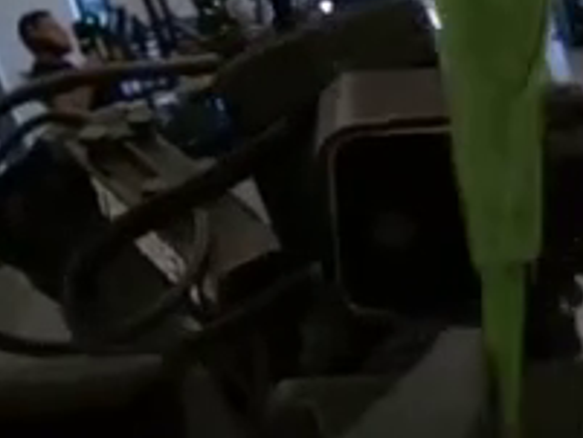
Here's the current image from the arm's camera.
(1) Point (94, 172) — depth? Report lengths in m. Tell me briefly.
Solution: Roughly 0.427 m.
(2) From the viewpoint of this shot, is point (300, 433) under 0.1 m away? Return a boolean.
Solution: False
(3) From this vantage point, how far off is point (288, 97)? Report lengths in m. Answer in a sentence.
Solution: It's roughly 0.262 m from the lens.
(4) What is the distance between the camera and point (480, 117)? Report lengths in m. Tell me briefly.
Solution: Roughly 0.083 m.
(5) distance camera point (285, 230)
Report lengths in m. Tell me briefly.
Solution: About 0.266 m.
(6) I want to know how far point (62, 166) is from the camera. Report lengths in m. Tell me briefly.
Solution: 0.444 m or so.
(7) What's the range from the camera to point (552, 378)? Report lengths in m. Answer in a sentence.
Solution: That's 0.161 m.
